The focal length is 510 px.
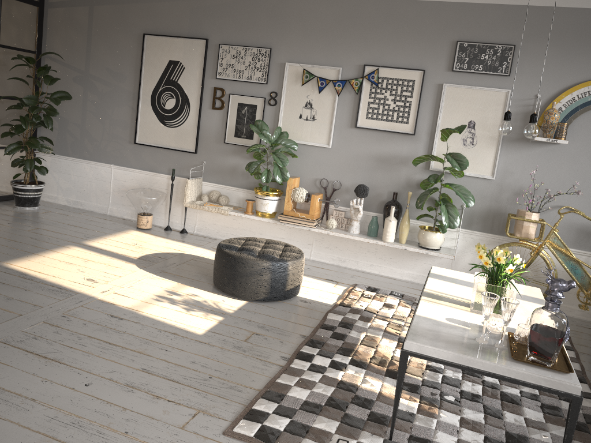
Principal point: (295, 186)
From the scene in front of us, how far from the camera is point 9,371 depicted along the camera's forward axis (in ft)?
8.33

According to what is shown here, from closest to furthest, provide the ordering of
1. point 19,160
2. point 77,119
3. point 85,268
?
1. point 85,268
2. point 19,160
3. point 77,119

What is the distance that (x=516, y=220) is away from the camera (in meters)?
4.39

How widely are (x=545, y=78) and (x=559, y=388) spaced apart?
312cm

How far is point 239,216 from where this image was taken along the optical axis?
5.18m

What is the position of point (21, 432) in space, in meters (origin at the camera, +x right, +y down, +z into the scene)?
(-1.13, 1.02, 2.11)

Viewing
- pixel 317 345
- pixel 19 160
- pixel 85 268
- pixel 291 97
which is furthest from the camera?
pixel 19 160

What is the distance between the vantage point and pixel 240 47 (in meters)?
5.31

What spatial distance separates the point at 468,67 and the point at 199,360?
339 centimetres

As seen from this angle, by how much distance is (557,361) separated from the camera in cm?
225

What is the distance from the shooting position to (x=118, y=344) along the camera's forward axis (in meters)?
2.96

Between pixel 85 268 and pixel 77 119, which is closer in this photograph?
pixel 85 268

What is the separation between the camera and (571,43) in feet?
14.2

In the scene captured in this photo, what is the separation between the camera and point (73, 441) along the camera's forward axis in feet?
6.89

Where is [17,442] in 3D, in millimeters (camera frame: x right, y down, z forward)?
(-1118, 1029, 2054)

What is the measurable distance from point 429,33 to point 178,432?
3910mm

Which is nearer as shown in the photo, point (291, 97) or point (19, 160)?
point (291, 97)

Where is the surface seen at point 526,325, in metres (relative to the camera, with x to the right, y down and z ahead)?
(1.10, 0.66, 2.43)

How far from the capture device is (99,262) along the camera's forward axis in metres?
4.34

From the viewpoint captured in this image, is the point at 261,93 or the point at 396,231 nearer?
the point at 396,231

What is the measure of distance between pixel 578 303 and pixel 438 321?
104 inches

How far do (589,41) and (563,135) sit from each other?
0.82 m

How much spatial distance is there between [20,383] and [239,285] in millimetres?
1673
